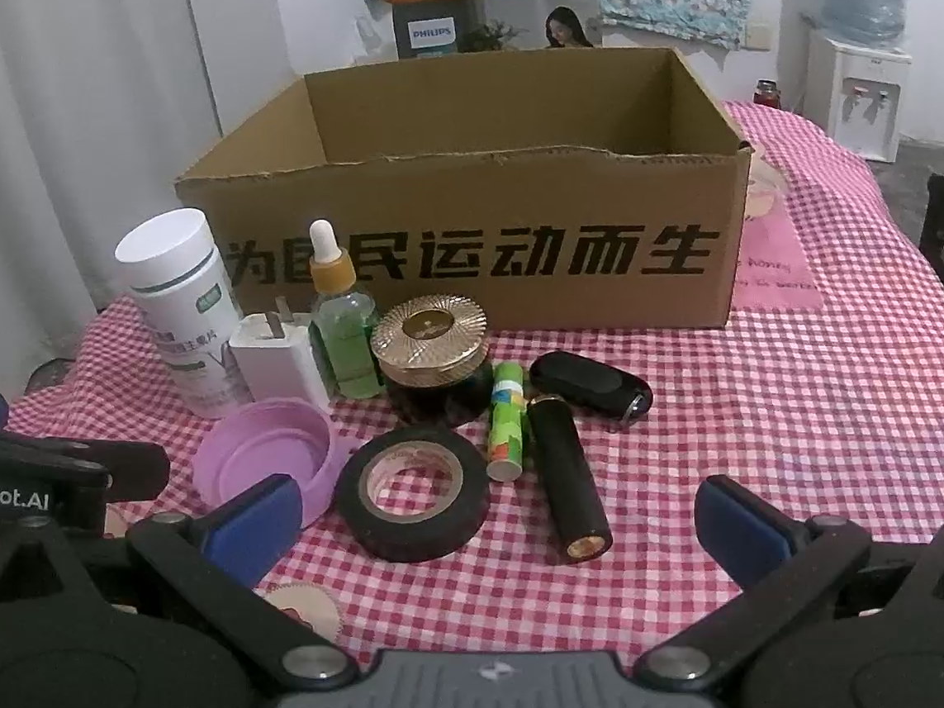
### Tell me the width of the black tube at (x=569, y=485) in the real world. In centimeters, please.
Around 2.2 cm

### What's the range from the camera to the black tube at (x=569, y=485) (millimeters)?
Around 245 mm

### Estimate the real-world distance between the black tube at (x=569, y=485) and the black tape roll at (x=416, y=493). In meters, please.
Around 0.069 m

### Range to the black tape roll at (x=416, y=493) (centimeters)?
Around 26.8 cm

